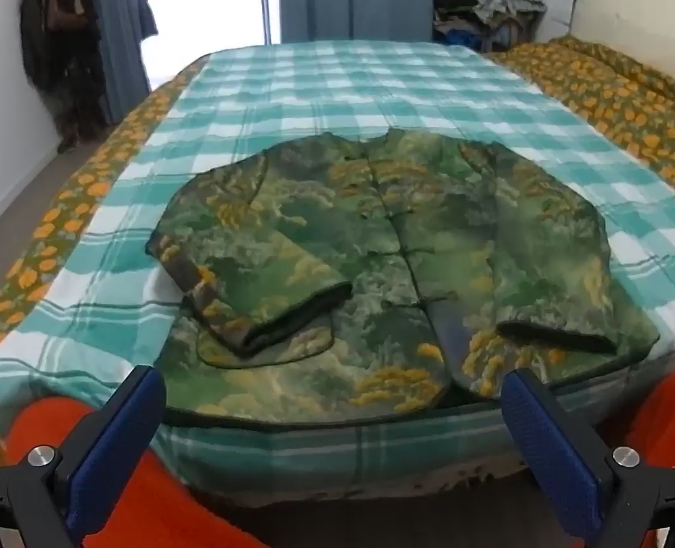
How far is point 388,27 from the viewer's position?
1778mm

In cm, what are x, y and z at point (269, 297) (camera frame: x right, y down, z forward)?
(-6.4, 2.3, 37.4)

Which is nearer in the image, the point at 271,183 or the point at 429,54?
the point at 271,183

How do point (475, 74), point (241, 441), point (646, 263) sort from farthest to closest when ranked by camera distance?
point (475, 74)
point (646, 263)
point (241, 441)

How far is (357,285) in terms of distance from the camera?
0.418 metres

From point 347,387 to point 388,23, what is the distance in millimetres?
2018

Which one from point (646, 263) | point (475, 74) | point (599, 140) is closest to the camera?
point (646, 263)

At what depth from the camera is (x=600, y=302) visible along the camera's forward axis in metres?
0.382

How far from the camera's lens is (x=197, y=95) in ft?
3.551

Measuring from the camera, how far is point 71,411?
0.243m

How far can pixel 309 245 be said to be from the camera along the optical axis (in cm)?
47.6

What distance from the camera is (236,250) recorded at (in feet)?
1.394

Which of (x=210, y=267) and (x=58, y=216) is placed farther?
(x=58, y=216)

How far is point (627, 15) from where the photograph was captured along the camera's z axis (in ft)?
3.003

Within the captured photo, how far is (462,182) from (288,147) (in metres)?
0.300

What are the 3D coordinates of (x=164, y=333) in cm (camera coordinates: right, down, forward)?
(-18.6, 6.5, 40.1)

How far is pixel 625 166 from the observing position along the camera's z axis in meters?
0.707

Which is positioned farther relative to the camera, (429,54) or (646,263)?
(429,54)

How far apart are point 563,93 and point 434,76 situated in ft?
1.403

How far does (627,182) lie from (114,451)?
0.906 m

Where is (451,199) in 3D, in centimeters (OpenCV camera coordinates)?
(16.2, -10.6, 54.8)

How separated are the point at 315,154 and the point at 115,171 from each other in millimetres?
406

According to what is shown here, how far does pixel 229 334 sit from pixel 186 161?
51.3cm
